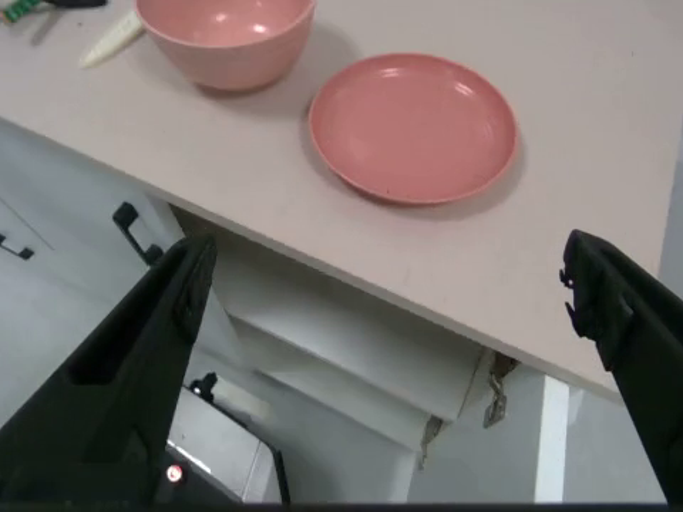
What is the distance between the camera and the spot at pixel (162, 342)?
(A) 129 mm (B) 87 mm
B
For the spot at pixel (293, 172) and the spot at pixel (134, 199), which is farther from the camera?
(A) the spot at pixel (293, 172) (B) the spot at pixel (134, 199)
B
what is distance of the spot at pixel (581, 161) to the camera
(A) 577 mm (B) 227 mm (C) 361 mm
C
